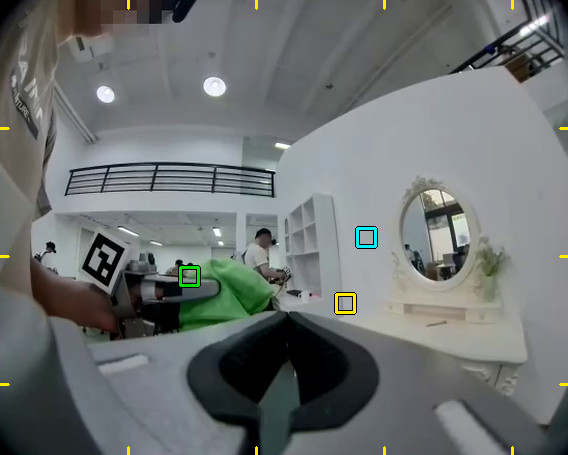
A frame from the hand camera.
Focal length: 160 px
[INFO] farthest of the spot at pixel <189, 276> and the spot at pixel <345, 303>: The spot at pixel <345, 303>
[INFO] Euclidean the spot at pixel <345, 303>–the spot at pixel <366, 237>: 77 cm
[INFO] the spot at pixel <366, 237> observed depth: 136 cm
